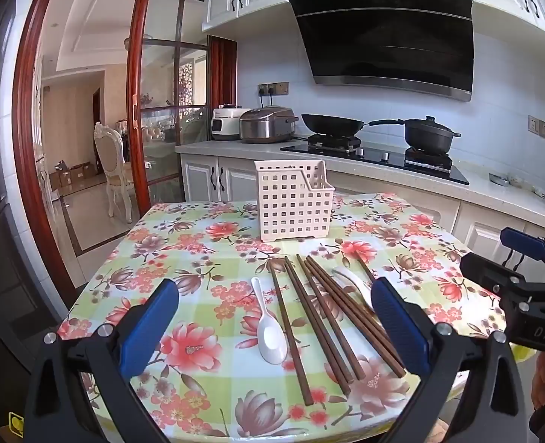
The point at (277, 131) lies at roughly 1.248 m from the camera.
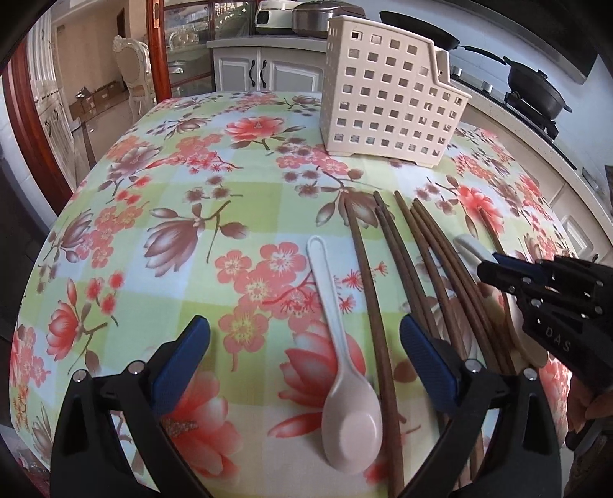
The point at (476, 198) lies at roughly 0.229 m from the camera.
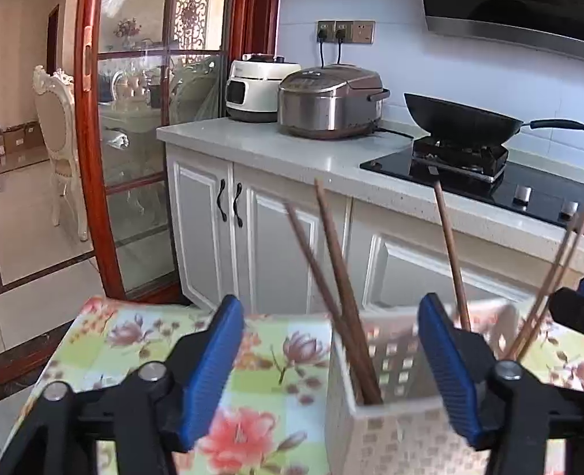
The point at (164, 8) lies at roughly 1.110 m from the camera.
